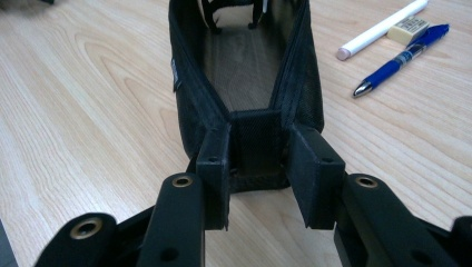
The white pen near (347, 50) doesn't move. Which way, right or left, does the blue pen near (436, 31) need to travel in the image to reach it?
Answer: left
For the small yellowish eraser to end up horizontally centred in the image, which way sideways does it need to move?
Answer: left
